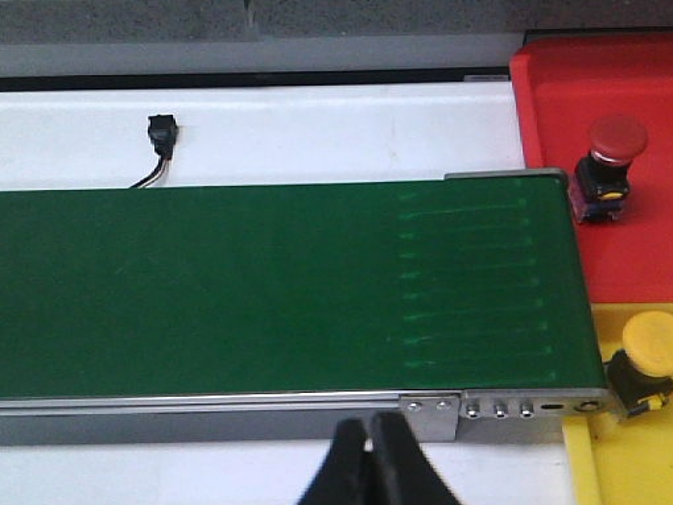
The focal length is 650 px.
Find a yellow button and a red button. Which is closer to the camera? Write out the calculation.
Yellow button: at (657, 339), depth ~ 34.5 cm
Red button: at (616, 135), depth ~ 42.2 cm
Compare the depths: 34.5 < 42.2
Answer: yellow button
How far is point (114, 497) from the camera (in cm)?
39.3
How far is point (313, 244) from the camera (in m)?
0.399
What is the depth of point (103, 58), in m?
0.568
